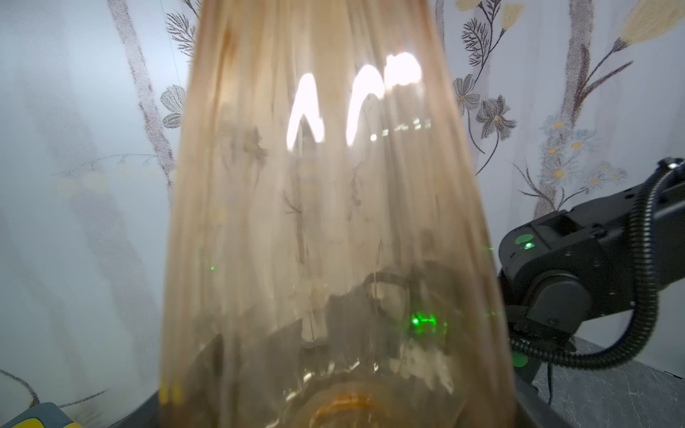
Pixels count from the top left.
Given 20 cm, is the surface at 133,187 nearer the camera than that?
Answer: Nope
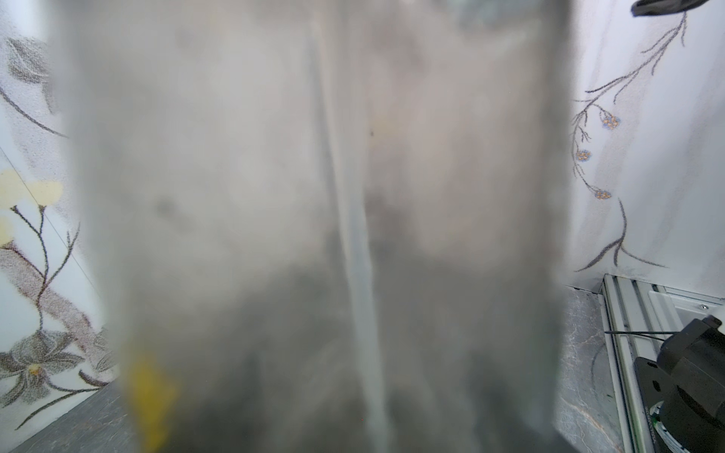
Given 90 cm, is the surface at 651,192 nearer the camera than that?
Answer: Yep
